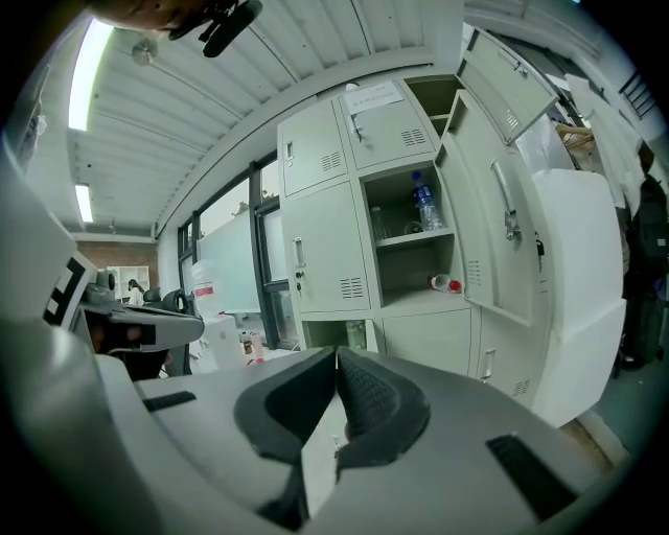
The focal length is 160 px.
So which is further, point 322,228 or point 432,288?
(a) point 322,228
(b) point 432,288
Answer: (b) point 432,288
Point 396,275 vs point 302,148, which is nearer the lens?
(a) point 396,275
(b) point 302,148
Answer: (b) point 302,148
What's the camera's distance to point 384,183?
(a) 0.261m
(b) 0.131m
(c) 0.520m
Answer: (c) 0.520m
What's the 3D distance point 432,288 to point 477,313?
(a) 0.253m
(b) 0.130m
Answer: (a) 0.253m
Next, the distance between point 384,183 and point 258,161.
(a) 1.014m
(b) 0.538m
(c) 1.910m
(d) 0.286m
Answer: (c) 1.910m
